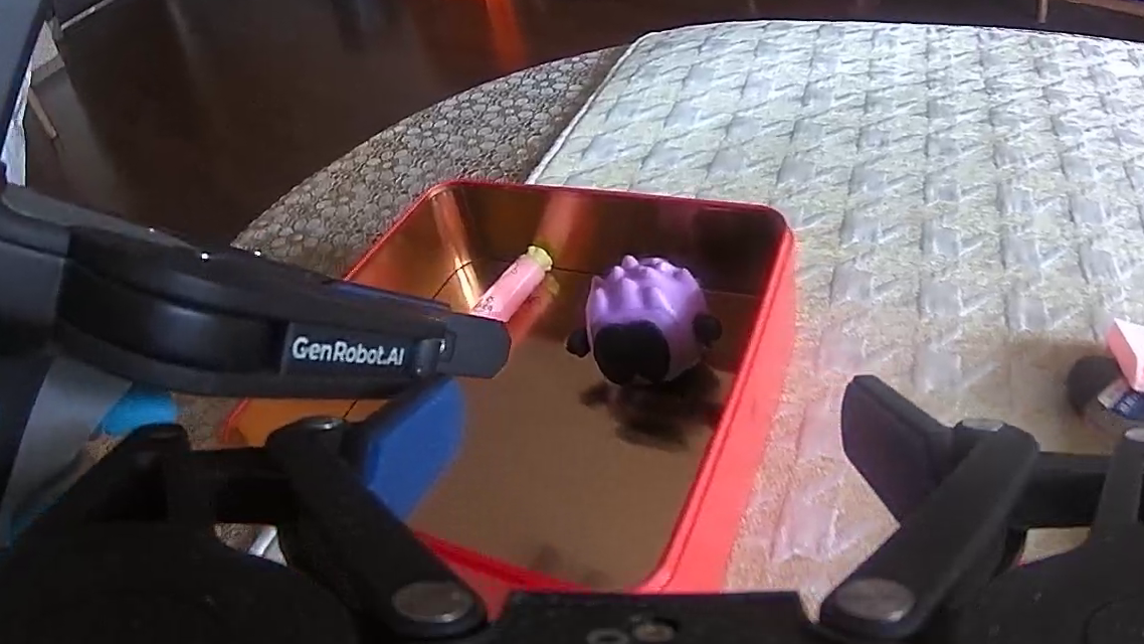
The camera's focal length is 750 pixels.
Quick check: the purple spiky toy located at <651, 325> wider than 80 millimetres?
No.
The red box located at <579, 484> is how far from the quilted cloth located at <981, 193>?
272 millimetres.
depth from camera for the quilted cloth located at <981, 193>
401 millimetres.
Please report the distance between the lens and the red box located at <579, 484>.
288 millimetres.
